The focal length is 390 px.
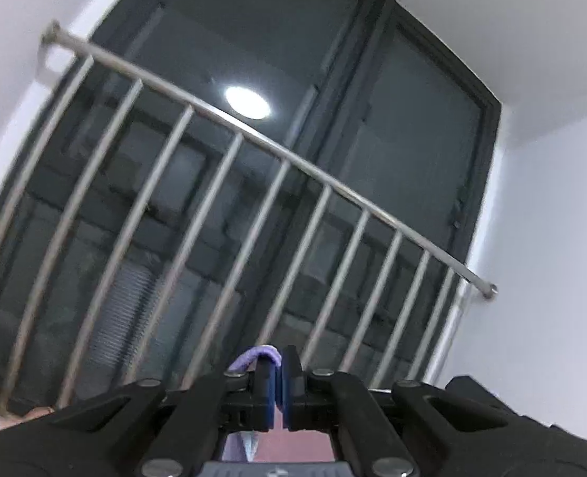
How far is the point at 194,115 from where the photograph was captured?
88.5cm

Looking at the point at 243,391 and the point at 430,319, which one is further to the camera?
the point at 430,319

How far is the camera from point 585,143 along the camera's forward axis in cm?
110.8

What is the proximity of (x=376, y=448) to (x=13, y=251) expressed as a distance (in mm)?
925

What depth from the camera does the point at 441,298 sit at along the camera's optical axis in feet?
3.967

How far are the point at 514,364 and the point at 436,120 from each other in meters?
0.893

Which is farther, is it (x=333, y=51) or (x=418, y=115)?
(x=418, y=115)

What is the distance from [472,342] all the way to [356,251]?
1.851 ft

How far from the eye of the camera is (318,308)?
40.86 inches

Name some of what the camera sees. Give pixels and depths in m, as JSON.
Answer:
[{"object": "railing", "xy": [212, 194], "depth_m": 0.864}]

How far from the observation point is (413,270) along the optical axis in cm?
117.3

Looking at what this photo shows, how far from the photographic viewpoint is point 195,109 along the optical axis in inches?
32.51

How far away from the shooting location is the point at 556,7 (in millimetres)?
928

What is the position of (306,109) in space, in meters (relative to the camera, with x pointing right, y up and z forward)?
(0.041, 0.376, 1.109)

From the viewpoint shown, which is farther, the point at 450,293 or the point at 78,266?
the point at 450,293

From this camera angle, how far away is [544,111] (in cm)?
133.6

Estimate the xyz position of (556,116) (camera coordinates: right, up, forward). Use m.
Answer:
(1.056, 0.498, 1.266)

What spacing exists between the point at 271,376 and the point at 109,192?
2.717 feet
